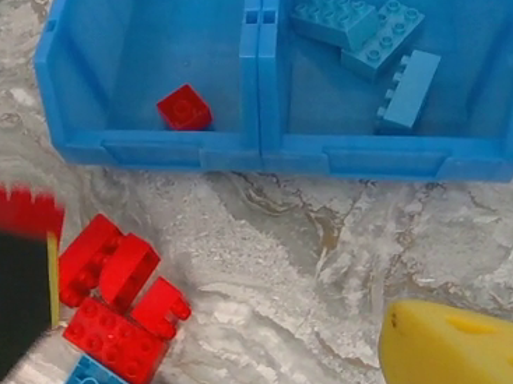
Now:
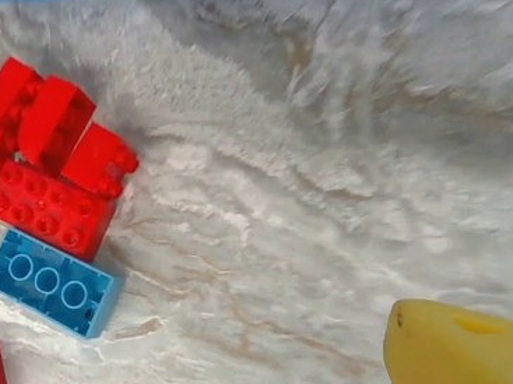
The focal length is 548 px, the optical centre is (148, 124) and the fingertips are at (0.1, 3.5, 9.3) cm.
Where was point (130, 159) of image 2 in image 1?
[184, 308]
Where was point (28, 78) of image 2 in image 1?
[112, 233]
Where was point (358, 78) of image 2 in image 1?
[374, 265]
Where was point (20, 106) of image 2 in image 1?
[103, 255]
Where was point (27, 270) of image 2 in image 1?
out of view
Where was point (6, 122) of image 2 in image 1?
[90, 265]
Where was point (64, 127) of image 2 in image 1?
[135, 276]
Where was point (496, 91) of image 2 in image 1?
[487, 291]
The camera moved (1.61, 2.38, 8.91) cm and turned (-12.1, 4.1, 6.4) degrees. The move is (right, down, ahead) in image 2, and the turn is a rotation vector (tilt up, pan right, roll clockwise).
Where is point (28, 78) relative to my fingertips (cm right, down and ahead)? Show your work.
In image 1: (112, 233)
Lens distortion: small
Corrected for the turn = (112, 233) rotated by (12.1, -4.1, -6.4) degrees = (79, 122)
Parallax in x = 79 - 28 = 51 px
Pixels from centre = 79 - 148 = -69 px
Depth = (focal length * move right - pixels from centre * move ahead) / parallax = (548 * 1.61 - (-69) * 8.91) / 51 = (882.28 - (-614.79)) / 51 = 1497.07 / 51 = 29.4 cm
Right of the camera = (x - centre x) * depth / focal length = (28 - 148) * 29.4 / 548 = -6.4 cm
Down from the camera = (y - centre y) * depth / focal length = (78 - 124) * 29.4 / 548 = -2.5 cm
From the fingertips = (right, down, depth) - fingertips = (-6.4, -2.5, 29.4) - (0.1, 3.5, 9.3) = (-6.5, -6.0, 20.1) cm
Between the fingers? no
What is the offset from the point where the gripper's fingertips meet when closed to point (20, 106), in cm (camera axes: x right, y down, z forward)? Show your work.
In image 1: (103, 255)
Lens distortion: small
Corrected for the turn = (103, 255) rotated by (12.1, -4.1, -6.4) degrees = (73, 144)
Parallax in x = 73 - 20 = 53 px
Pixels from centre = 73 - 148 = -75 px
Depth = (focal length * move right - pixels from centre * move ahead) / parallax = (548 * 1.61 - (-75) * 8.91) / 53 = (882.28 - (-668.25)) / 53 = 1550.53 / 53 = 29.3 cm
Right of the camera = (x - centre x) * depth / focal length = (20 - 148) * 29.3 / 548 = -6.8 cm
Down from the camera = (y - centre y) * depth / focal length = (106 - 124) * 29.3 / 548 = -1.0 cm
From the fingertips = (right, down, depth) - fingertips = (-6.8, -1.0, 29.3) - (0.1, 3.5, 9.3) = (-6.9, -4.5, 20.0) cm
Between the fingers? no
